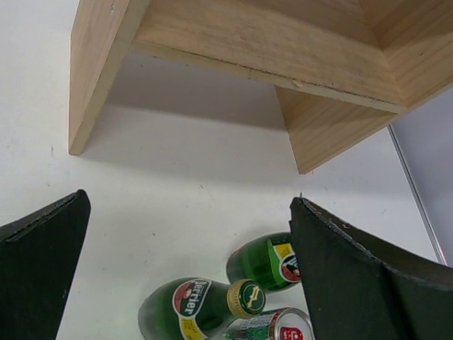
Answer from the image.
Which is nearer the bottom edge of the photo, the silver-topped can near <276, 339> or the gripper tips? the silver-topped can near <276, 339>
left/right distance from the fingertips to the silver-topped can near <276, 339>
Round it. right 7 cm
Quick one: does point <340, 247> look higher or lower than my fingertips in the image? lower
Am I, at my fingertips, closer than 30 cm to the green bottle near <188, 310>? yes
